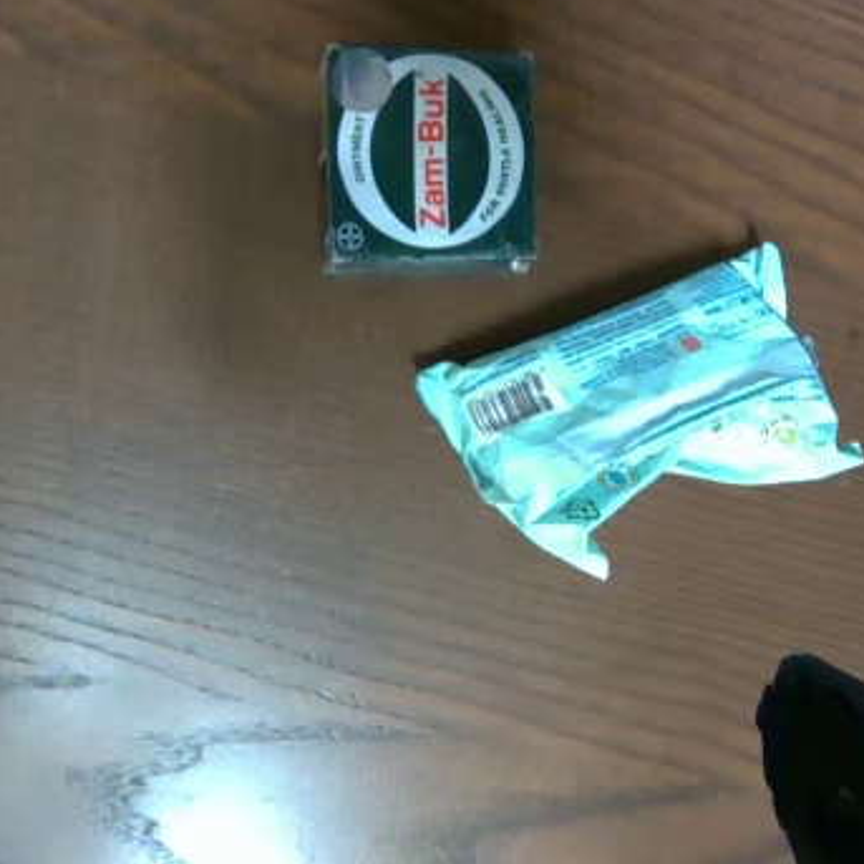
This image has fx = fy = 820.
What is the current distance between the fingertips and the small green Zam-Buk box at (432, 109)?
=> about 0.19 m
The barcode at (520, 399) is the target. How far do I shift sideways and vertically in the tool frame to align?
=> 0.05 m right; 0.03 m down
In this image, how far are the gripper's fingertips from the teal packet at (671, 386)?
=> about 0.18 m
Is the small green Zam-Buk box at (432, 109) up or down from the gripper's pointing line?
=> up
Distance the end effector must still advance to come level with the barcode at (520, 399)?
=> about 0.15 m
